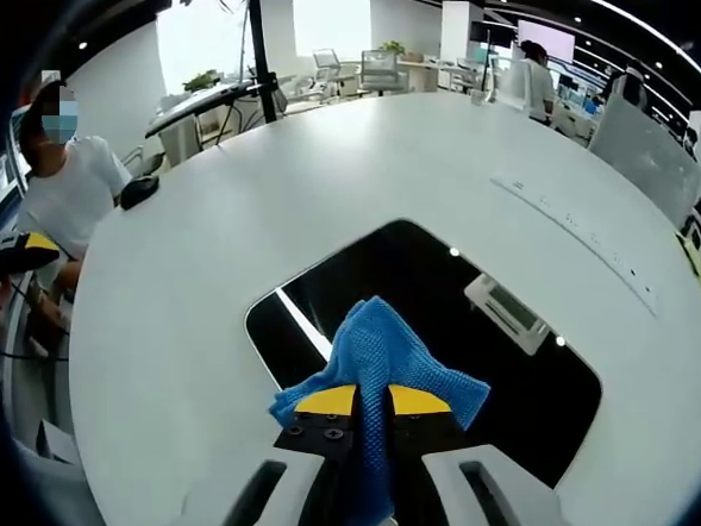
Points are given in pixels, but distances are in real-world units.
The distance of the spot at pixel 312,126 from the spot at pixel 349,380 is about 18.7in.
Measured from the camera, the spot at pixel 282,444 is 2.4in away.
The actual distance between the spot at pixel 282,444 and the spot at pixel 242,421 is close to 3.4in.
